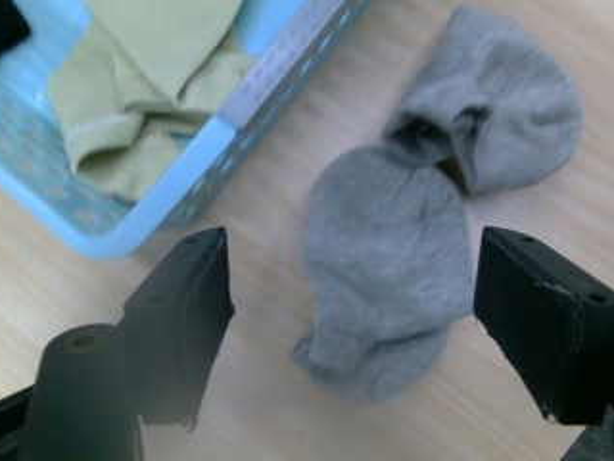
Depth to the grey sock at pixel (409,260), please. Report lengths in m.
0.189 meters
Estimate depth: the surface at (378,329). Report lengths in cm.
18.6 centimeters
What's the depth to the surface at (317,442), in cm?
22.4 centimeters
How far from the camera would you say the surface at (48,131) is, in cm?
21.3 centimeters
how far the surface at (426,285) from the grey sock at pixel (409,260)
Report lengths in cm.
1.3 centimeters
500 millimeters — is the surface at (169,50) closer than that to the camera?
yes
